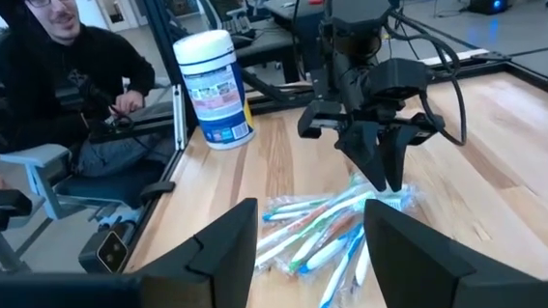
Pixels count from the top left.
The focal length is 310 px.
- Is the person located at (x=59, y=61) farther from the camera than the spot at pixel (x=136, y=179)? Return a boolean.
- False
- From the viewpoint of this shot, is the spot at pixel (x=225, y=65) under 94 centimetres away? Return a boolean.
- True
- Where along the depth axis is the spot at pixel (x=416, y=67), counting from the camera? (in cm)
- About 33.6 centimetres
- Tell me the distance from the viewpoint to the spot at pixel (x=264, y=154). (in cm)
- About 60.0 centimetres
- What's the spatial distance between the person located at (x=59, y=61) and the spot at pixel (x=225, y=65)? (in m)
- About 0.395 metres
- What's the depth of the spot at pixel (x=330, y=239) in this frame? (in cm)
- About 38.0 centimetres
